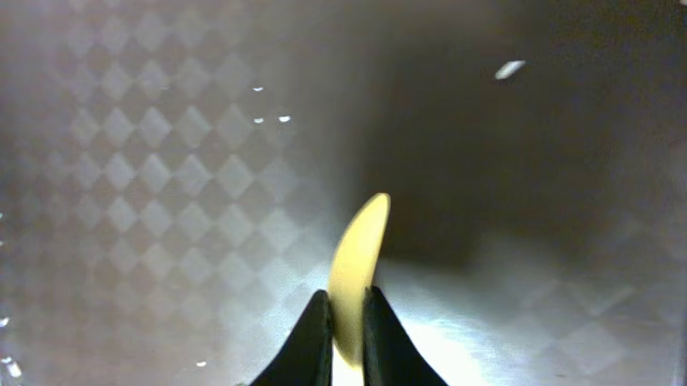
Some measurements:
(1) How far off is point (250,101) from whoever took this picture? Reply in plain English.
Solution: In this image, the depth of point (250,101) is roughly 11.9 centimetres.
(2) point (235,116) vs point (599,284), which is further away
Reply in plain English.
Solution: For point (235,116) versus point (599,284), the deeper object is point (235,116).
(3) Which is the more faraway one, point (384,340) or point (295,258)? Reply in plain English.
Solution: Comparing point (384,340) with point (295,258), the object at greater depth is point (295,258).
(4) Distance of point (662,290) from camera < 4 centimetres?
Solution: No
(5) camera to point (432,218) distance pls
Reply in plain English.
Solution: The depth of point (432,218) is 10.7 centimetres.
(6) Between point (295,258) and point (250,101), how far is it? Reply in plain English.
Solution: The vector from point (250,101) to point (295,258) has a length of 5.6 centimetres.
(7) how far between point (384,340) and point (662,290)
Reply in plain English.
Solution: The direct distance between point (384,340) and point (662,290) works out to 8.1 centimetres.
